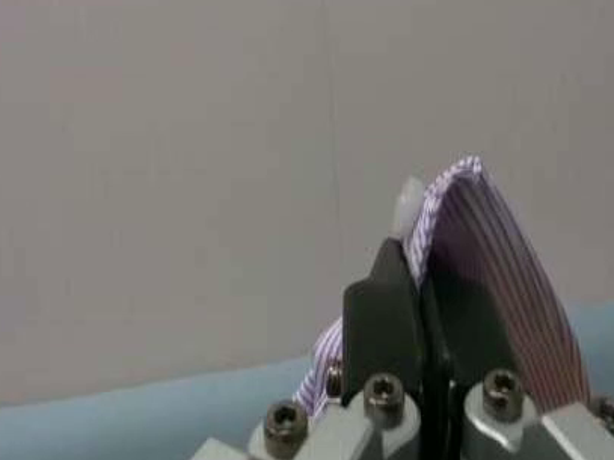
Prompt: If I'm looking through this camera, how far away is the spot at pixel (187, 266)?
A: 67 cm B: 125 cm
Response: A

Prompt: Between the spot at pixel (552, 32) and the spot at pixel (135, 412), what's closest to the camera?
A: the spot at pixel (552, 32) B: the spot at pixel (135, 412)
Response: B

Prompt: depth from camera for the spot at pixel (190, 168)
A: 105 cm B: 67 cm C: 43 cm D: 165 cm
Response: B

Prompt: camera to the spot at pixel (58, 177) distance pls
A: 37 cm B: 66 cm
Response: B

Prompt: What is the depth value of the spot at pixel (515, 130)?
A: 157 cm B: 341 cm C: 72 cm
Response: C

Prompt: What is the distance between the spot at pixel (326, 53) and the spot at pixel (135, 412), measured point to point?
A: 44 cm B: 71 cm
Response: A

